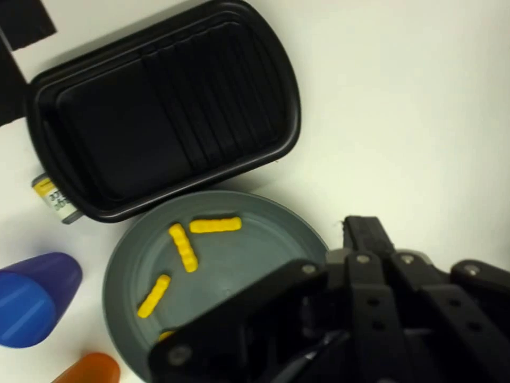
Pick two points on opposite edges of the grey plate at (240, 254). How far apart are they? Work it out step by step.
Actual span ≈ 22.6 cm
Opposite edges: (107, 323), (283, 206)
Span in the image = √((283 - 107)² + (323 - 206)²) = 211 px
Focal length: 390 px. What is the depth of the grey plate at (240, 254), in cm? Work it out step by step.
Distance = focal length × actual span / span in the image = 390 × 22.6 / 211 = 41.8 cm
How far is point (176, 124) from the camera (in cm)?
39.7
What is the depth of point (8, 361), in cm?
45.9
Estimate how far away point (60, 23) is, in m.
0.379
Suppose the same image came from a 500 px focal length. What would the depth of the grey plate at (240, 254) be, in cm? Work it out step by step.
Distance = focal length × actual span / span in the image = 500 × 22.6 / 211 = 53.6 cm
